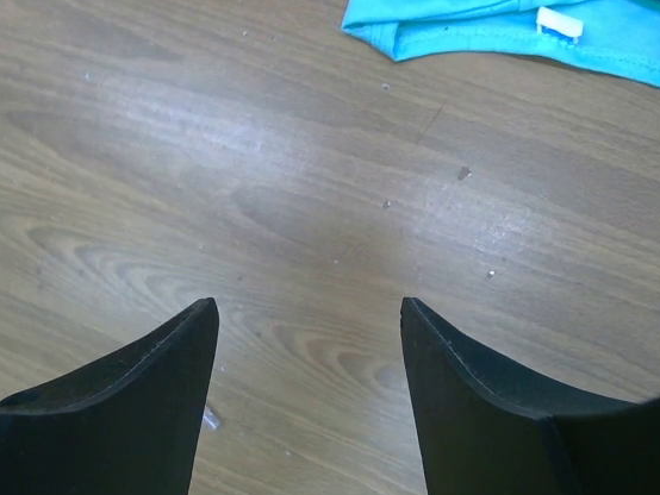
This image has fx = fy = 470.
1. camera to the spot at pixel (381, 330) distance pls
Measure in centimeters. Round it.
About 27 cm from the camera.
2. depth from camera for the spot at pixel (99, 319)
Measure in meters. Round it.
The depth is 0.29 m.
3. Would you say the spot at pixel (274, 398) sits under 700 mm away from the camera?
Yep
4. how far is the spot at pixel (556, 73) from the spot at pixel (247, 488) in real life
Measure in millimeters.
It comes to 305 mm.
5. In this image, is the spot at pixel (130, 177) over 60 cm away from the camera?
Nope
